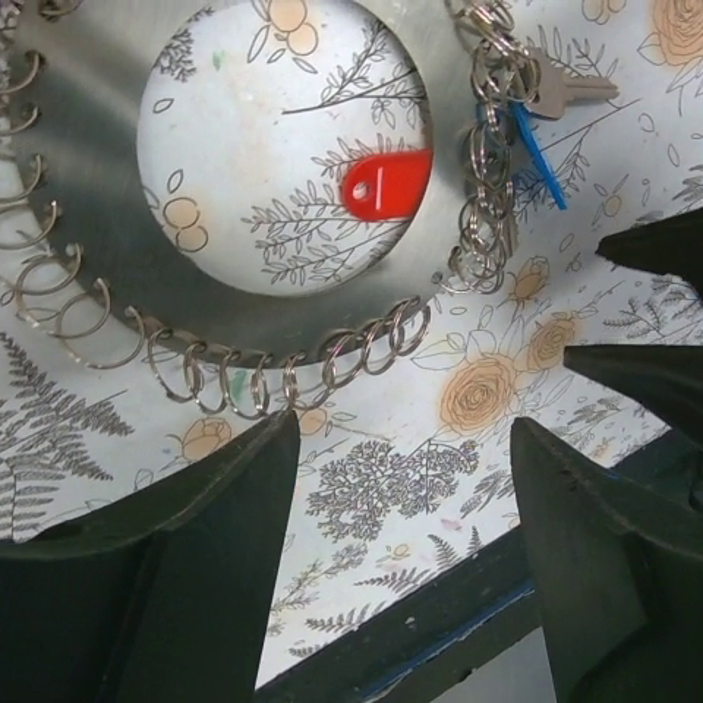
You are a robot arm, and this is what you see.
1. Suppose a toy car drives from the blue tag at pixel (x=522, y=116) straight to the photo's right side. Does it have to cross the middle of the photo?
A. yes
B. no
B
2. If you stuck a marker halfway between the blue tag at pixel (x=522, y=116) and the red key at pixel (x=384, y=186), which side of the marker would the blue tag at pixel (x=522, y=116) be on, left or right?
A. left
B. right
B
